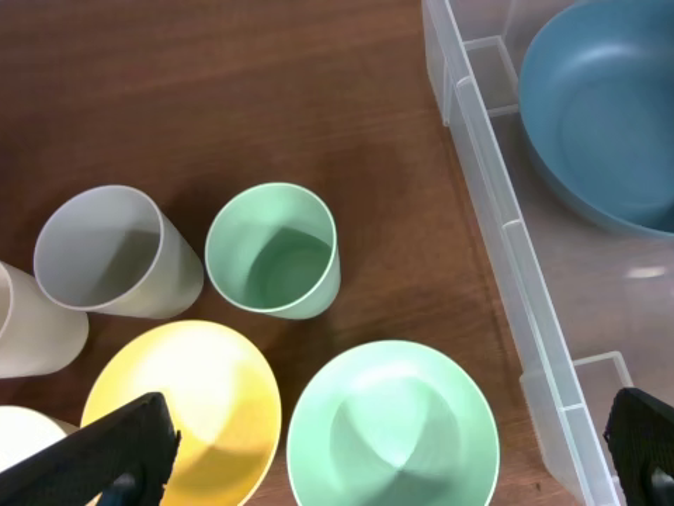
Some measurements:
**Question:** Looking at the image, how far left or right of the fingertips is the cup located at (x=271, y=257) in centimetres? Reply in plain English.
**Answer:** The left-right offset of the cup located at (x=271, y=257) with respect to the end effector is 9.1 centimetres left.

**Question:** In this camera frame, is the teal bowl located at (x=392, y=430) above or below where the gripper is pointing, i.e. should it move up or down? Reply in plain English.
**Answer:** Aiming the end effector at the teal bowl located at (x=392, y=430) requires, in the camera image, a move down.

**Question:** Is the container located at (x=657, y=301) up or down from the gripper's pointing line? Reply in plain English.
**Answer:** For pointing at the container located at (x=657, y=301), the required vertical shift in the gripper frame is down.

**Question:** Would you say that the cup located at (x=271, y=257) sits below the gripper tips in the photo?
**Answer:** No.

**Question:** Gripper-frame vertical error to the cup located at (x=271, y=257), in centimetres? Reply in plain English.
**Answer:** The gripper's vertical error to the cup located at (x=271, y=257), expressed in its own frame, is 7.7 centimetres down.

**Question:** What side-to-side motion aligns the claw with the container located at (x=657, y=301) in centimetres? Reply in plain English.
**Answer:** Taken left-right from the claw, the container located at (x=657, y=301) is located 18.8 centimetres right.

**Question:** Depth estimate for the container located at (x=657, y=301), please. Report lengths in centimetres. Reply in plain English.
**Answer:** The container located at (x=657, y=301) lies at roughly 32.4 centimetres from the camera.

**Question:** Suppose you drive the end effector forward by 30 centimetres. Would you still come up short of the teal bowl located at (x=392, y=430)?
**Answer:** No

